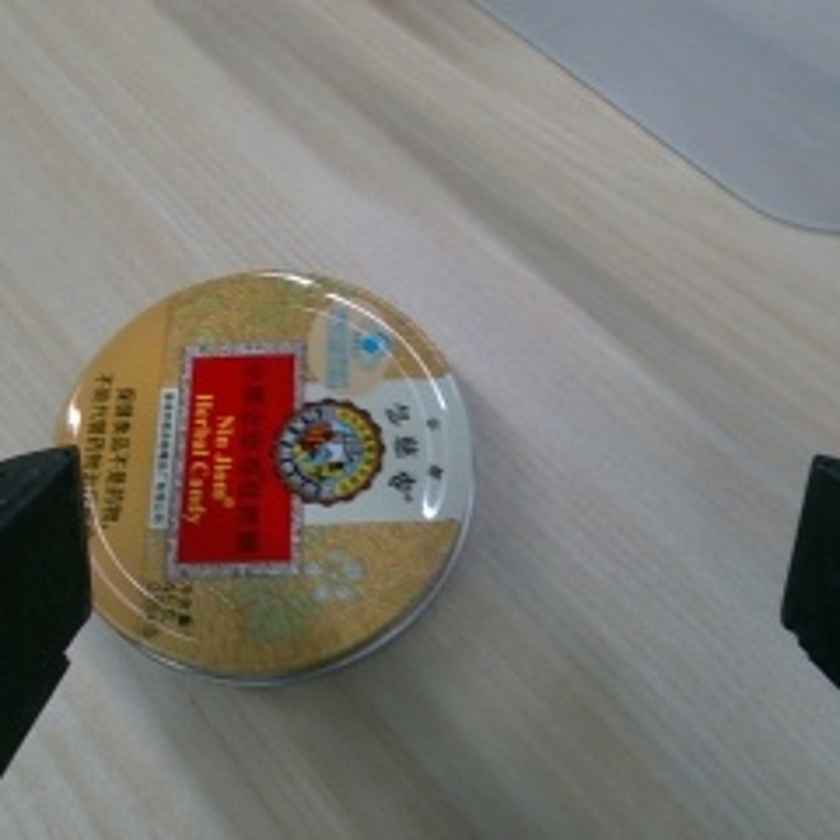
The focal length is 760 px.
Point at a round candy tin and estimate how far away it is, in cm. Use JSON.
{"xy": [264, 425], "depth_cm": 12.6}
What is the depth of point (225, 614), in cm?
11.4
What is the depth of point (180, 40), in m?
0.195
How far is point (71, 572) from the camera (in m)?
0.082
